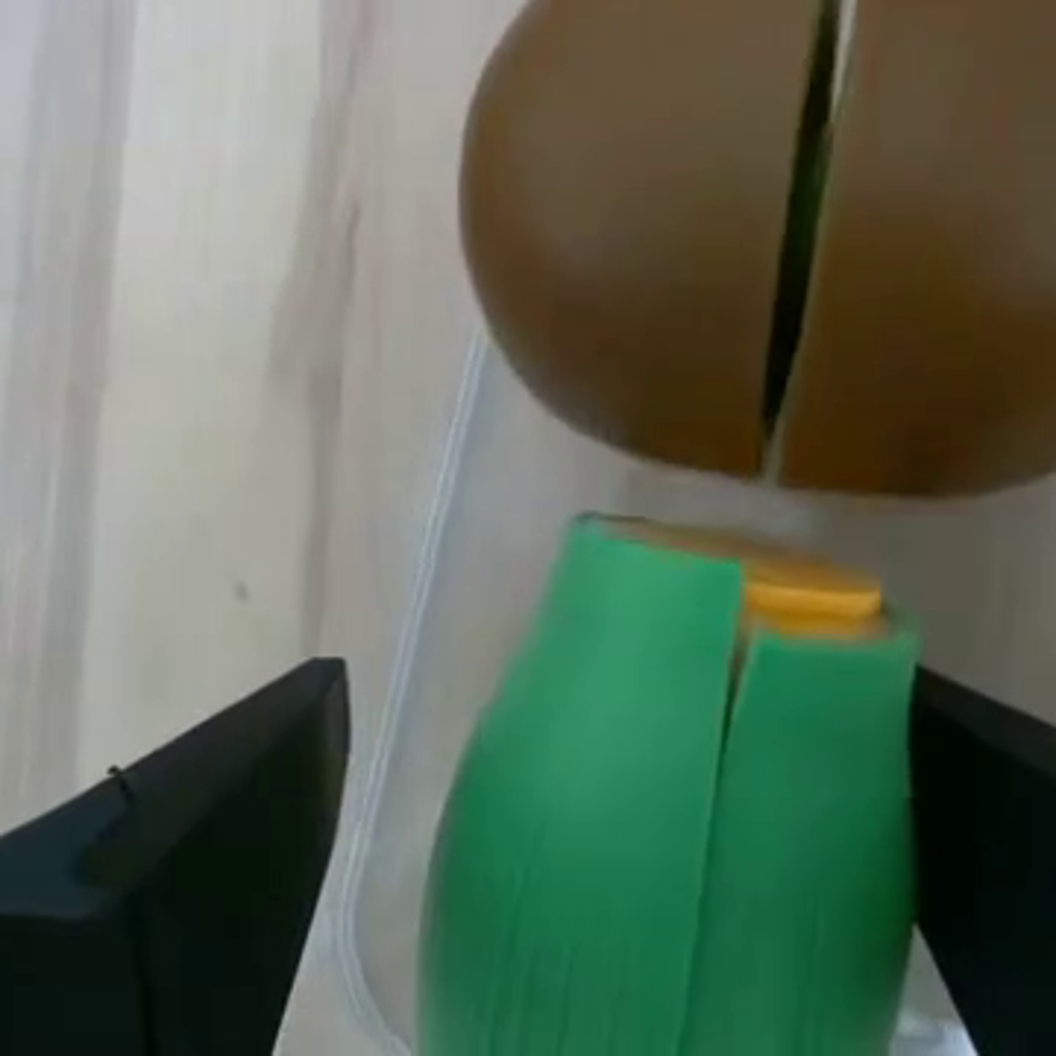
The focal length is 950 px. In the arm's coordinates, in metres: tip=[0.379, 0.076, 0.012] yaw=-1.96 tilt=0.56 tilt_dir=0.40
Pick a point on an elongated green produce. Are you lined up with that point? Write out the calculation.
Elongated green produce: pixel (670, 884)
Going straight down, the gripper lands at: (600, 691)
Error right in the image: about 0.014 m
Error up in the image: about -0.011 m
Image right, in the arm's axes = (cos(yaw), sin(yaw)) = (cos(-1.96), sin(-1.96)) = (-0.379, -0.925)
Image up, in the arm's axes = (-sin(yaw), cos(yaw)) = (0.925, -0.379)
Move = error right * image right + error up * image up = 0.014 * (-0.379, -0.925) + (-0.011) * (0.925, -0.379) = (-0.015, -0.009) m
Goal = tip + move = (0.379, 0.076) + (-0.015, -0.009) = (0.364, 0.067) m
Length of the move = sqrt((-0.015)^2 + (-0.009)^2) = 0.017 m
Lined up (within 0.02 m)? 0.017 < 0.02, so yes
